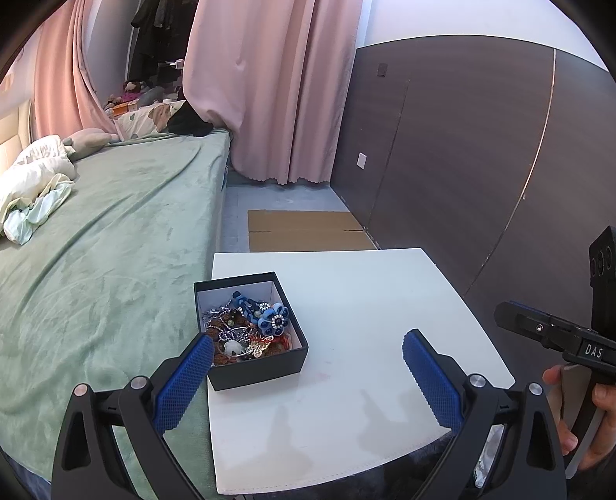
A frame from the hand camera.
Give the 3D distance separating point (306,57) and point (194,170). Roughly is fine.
approx 115 cm
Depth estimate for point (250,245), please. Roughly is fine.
Maybe 117 cm.
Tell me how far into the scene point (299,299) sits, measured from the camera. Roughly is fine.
I'd estimate 35 cm.
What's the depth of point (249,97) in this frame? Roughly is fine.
Roughly 131 cm.
